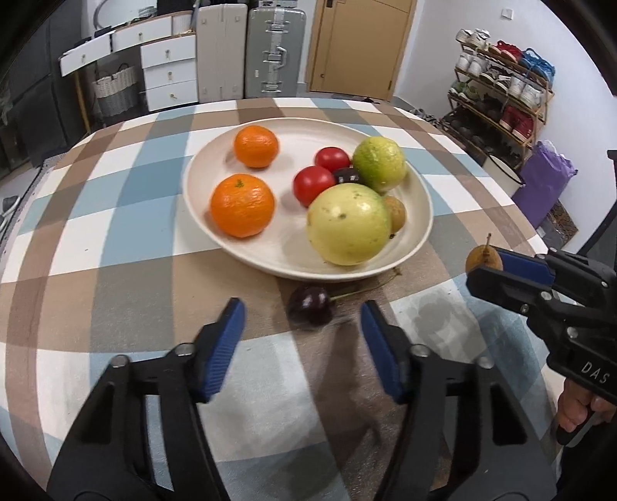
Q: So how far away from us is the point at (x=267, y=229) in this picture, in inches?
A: 7.8 inches.
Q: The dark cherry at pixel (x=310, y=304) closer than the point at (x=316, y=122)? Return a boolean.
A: True
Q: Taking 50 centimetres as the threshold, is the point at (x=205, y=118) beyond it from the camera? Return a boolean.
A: False
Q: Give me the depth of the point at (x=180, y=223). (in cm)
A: 19.5 centimetres.
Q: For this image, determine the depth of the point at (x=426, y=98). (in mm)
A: 1895 millimetres.
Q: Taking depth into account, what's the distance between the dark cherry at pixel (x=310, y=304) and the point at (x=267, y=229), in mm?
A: 84 millimetres.
